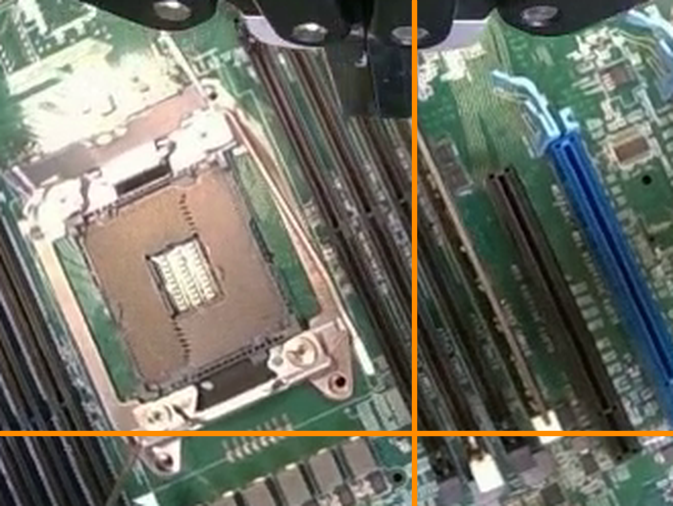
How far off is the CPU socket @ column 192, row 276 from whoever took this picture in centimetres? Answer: 23.7
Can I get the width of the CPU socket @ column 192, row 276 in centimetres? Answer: 7.7
